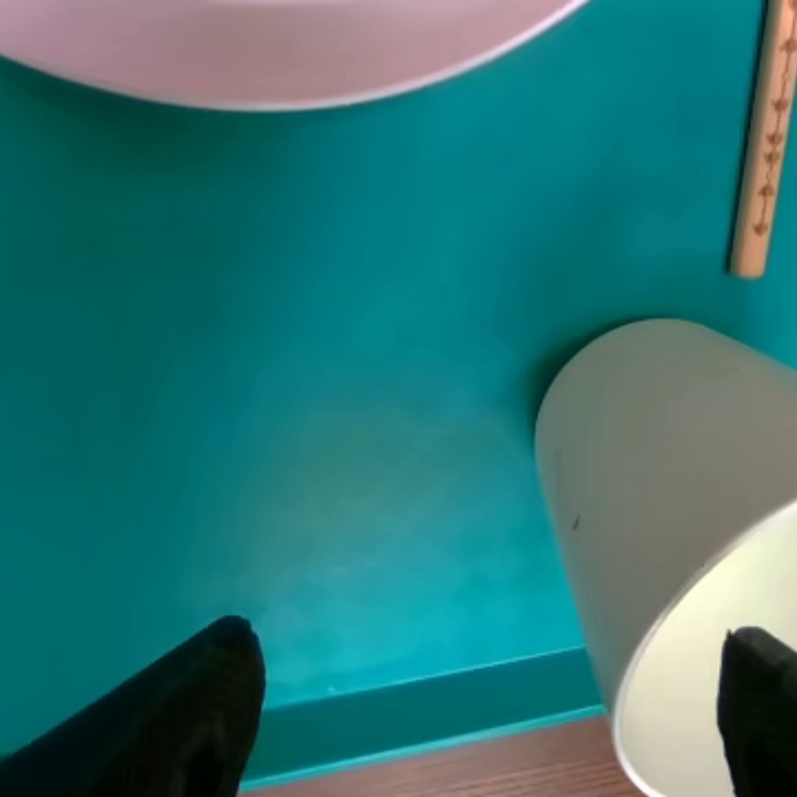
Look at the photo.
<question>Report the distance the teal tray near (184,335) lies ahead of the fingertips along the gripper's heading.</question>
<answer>Still 0.074 meters.</answer>
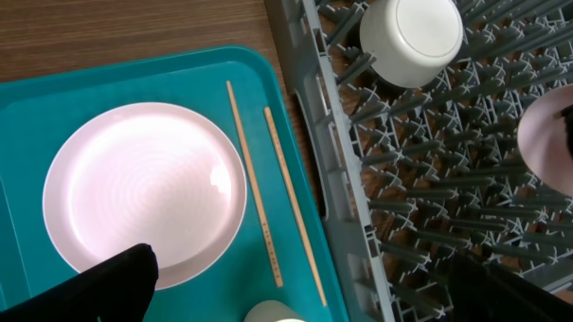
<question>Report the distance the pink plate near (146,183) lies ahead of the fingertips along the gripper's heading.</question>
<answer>Still 0.201 meters.</answer>
